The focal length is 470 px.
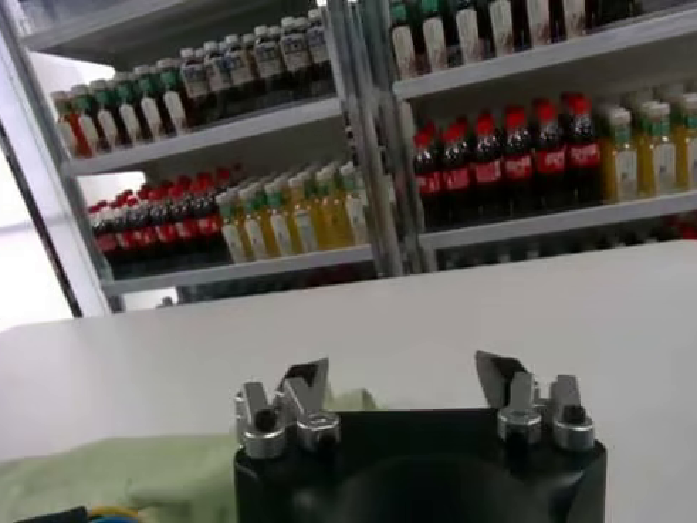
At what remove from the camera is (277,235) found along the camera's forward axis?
1.260 meters

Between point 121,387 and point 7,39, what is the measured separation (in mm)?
2141

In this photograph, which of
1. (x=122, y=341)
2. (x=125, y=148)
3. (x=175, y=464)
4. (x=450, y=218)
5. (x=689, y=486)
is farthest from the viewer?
(x=125, y=148)

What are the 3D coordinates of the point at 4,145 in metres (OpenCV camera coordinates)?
(-0.900, -0.304, 1.326)

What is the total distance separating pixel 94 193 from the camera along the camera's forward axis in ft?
7.205

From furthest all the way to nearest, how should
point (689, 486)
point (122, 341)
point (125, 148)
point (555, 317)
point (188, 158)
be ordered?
1. point (188, 158)
2. point (125, 148)
3. point (122, 341)
4. point (555, 317)
5. point (689, 486)

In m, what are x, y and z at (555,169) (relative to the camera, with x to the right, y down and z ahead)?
(0.461, -0.204, 1.007)

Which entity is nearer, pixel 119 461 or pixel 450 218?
pixel 119 461

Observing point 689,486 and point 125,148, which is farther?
point 125,148

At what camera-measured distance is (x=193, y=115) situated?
4.213ft

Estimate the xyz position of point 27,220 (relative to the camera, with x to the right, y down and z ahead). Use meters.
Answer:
(-1.527, -0.193, 2.394)

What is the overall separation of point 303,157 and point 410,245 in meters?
0.532

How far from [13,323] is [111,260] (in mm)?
1639

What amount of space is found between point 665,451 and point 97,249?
2424 mm

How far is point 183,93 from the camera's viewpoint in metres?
1.274

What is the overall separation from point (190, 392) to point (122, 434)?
72 millimetres

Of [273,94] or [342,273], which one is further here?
[342,273]

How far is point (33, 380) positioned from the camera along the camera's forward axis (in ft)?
2.186

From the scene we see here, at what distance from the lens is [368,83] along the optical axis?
1041 mm

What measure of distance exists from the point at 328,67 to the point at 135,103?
55.2cm

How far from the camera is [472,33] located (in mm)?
1010

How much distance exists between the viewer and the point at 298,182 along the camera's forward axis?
4.004ft

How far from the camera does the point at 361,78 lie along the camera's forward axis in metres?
1.035
